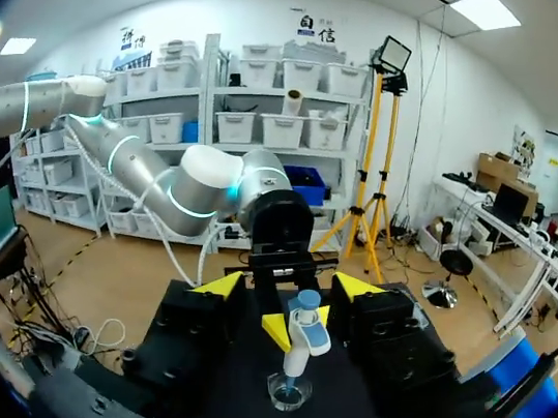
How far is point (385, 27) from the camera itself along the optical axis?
1.46 m

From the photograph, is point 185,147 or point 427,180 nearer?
point 185,147

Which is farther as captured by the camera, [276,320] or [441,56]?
[441,56]

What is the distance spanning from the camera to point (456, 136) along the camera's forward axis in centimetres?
190.9

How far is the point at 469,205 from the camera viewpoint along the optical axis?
53.51 inches

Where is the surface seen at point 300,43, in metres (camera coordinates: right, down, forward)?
(0.184, -1.532, 1.603)

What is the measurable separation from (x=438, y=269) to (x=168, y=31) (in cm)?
369.1

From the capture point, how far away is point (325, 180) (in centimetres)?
214.4

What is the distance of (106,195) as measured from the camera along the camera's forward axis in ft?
5.40

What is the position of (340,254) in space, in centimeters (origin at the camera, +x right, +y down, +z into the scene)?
(54.8, 41.2, 189.6)

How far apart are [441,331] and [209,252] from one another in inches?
79.29

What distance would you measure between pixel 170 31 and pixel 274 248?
2.49m

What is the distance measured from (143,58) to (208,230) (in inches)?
77.28

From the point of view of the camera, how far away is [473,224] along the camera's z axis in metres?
1.89

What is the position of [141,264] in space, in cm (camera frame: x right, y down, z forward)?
(-120.8, 49.8, 159.8)

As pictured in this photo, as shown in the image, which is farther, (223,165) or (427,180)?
(427,180)

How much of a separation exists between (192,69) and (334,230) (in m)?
1.76

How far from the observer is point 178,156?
6.421 ft

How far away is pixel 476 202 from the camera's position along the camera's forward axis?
4.244ft

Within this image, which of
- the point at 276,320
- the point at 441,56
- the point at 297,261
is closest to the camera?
the point at 276,320

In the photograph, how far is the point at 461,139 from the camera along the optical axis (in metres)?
1.92

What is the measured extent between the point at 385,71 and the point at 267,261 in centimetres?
153.6

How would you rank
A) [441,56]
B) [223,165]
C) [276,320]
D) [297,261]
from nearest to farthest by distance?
[276,320], [297,261], [223,165], [441,56]
